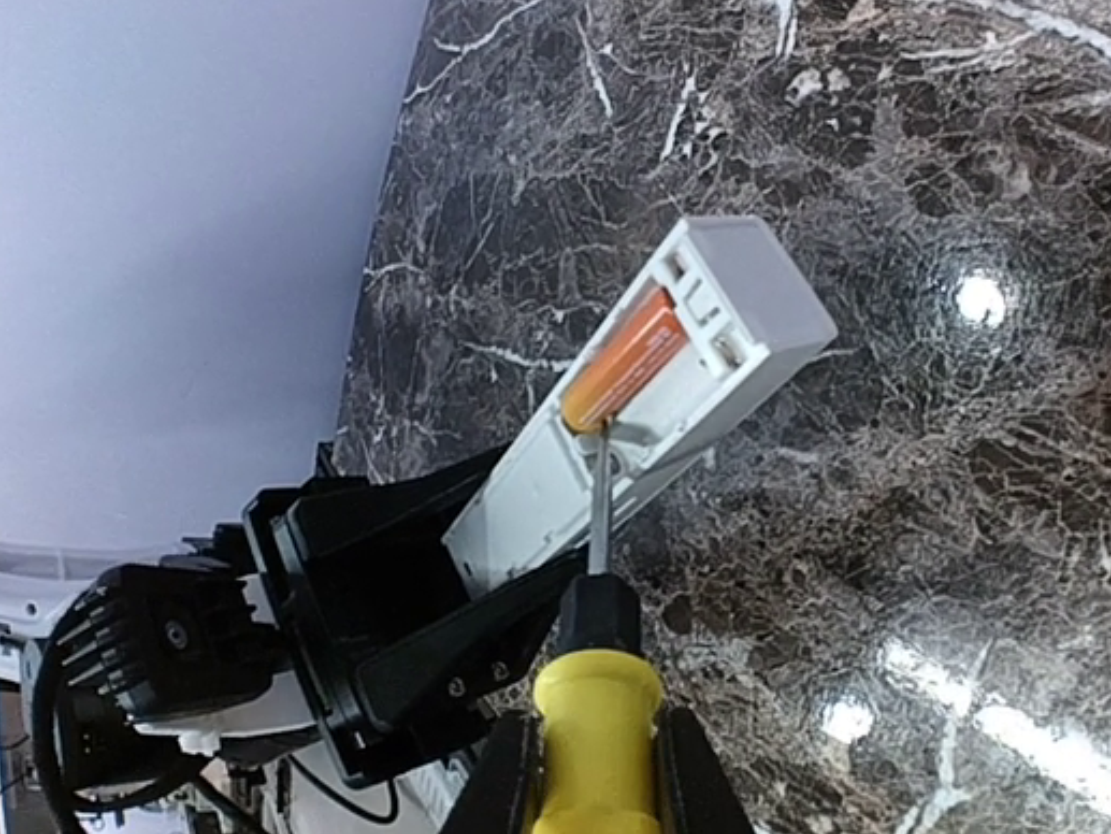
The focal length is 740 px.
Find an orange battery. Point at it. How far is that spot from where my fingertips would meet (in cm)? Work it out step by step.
Where the fingertips would meet: at (599, 741), depth ~ 9.4 cm
Orange battery: at (643, 344), depth ~ 13.5 cm
Forward = object depth - fingertip depth = 13.5 - 9.4 = 4.1 cm
Right of the fingertips ~ 0.8 cm
Down from the fingertips ~ -5.6 cm
Straight-line distance = sqrt(forward**2 + right**2 + down**2) = sqrt(4.1**2 + 0.8**2 + (-5.6)**2) = 7.0 cm
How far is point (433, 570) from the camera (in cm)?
22.7
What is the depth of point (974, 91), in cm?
18.7
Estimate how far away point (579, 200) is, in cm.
35.9
